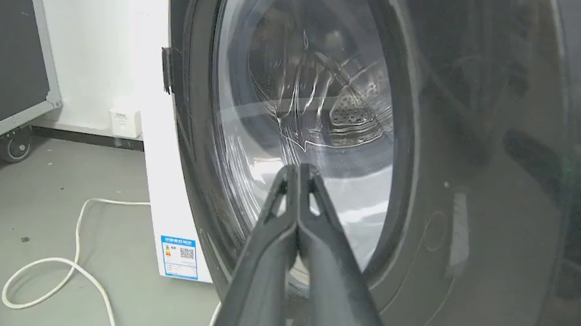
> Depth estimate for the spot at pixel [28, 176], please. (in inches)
40.2 inches
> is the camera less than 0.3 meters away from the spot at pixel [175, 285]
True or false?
false
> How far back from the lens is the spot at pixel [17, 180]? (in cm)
99.8 centimeters
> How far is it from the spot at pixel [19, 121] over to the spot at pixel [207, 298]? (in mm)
848 millimeters
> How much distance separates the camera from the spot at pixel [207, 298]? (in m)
0.676 meters
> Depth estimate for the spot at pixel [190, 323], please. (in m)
0.626 meters
